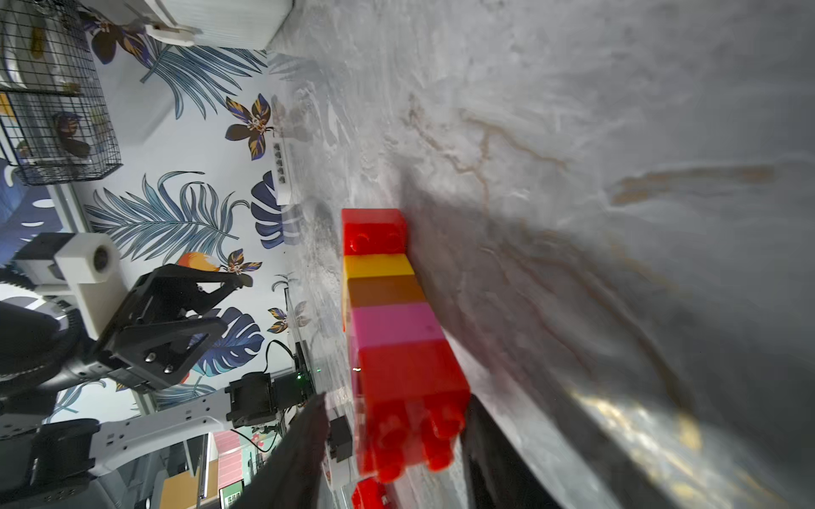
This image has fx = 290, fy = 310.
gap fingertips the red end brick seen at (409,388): 2cm
